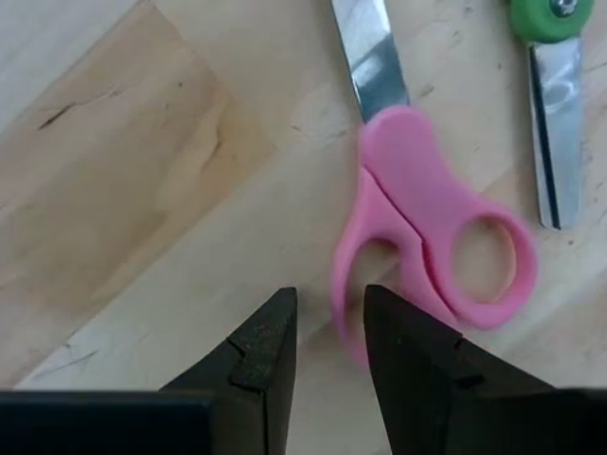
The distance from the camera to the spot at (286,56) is 93 millimetres.
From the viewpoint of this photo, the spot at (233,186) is 99 millimetres away.
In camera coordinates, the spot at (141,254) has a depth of 100 millimetres.
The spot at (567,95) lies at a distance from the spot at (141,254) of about 112 millimetres.
